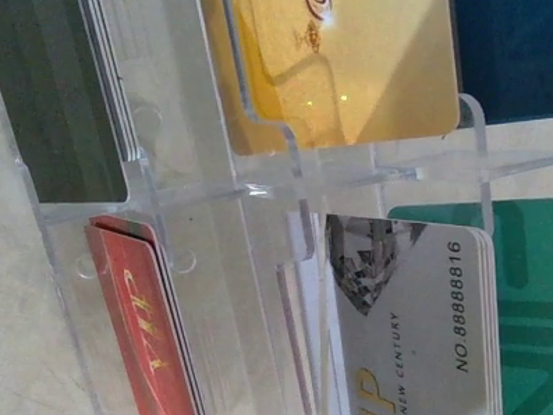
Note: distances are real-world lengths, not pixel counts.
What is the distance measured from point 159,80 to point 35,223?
5.4 centimetres

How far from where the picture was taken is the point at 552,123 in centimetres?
21.0

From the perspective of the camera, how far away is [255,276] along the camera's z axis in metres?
0.180

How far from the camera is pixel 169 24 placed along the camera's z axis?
0.165 metres

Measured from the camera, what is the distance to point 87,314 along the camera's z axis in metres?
0.166

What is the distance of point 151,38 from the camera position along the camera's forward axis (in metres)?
0.164

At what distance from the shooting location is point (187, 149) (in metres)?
0.170

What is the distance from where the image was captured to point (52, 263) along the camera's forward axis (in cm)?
16.2

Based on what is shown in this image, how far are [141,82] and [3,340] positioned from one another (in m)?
0.084

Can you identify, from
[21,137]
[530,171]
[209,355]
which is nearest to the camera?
[21,137]

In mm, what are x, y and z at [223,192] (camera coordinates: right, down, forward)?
(-16, -4, 174)

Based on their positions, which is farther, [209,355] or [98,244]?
[209,355]

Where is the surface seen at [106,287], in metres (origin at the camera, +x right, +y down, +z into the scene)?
(-0.049, 0.024, 0.162)

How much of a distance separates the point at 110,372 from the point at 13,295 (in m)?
0.036

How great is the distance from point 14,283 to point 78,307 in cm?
1.8

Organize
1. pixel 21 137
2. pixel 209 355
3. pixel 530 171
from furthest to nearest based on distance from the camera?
pixel 530 171 > pixel 209 355 > pixel 21 137

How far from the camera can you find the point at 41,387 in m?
0.165

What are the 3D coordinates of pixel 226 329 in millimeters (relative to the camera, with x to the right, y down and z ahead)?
(-16, 40, 180)

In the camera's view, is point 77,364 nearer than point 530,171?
Yes

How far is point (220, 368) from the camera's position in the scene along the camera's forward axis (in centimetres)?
18.0
